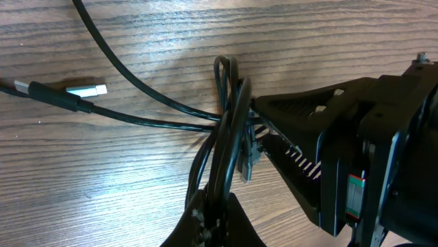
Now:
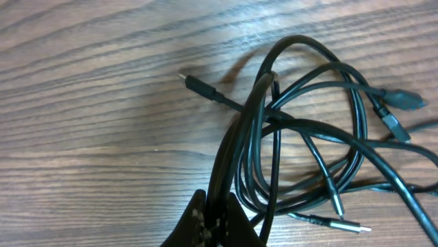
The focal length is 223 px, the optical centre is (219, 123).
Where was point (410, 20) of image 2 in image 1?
[263, 20]
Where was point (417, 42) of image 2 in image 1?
[268, 36]
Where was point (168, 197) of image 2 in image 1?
[57, 169]
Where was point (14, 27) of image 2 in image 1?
out of view
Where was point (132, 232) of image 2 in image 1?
[16, 209]
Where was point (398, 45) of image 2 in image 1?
[256, 37]
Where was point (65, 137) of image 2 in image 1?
out of view
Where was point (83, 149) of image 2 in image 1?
out of view
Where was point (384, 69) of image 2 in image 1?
[247, 55]
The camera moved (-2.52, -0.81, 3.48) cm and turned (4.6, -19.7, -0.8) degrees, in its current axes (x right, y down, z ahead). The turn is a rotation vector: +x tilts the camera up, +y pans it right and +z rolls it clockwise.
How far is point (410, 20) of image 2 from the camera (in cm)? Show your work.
Match in image 1: (263, 20)
Lens distortion: small
With the camera's turn undone = (263, 20) rotated by (-4.6, 19.7, 0.8) degrees = (350, 30)
Shift in x = 350 − 410 = -60 px
Pixels from centre = 350 − 219 = 131 px
Depth = (focal length × move right − pixels from centre × move ahead) ÷ shift = (223 × (-2.52) − 131 × 3.48) ÷ (-60) = (-561.96 − 455.88) ÷ (-60) = -1017.84 ÷ (-60) = 17.0 cm
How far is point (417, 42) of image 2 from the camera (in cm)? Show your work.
Match in image 1: (268, 36)
Lens distortion: small
With the camera's turn undone = (268, 36) rotated by (-4.6, 19.7, 0.8) degrees = (357, 46)
Shift in x = 357 − 417 = -60 px
Pixels from centre = 357 − 219 = 138 px
Depth = (focal length × move right − pixels from centre × move ahead) ÷ shift = (223 × (-2.52) − 138 × 3.48) ÷ (-60) = (-561.96 − 480.24) ÷ (-60) = -1042.2 ÷ (-60) = 17.4 cm
